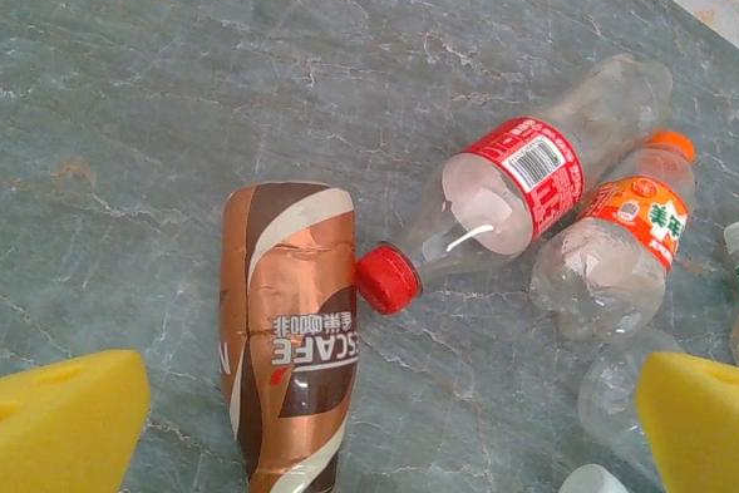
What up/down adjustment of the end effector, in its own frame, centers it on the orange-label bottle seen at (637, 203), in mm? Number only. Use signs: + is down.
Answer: 48
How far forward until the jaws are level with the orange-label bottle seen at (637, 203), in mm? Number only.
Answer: 168
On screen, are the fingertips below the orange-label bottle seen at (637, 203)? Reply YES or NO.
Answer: YES
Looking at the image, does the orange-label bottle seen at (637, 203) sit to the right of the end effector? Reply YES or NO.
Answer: YES
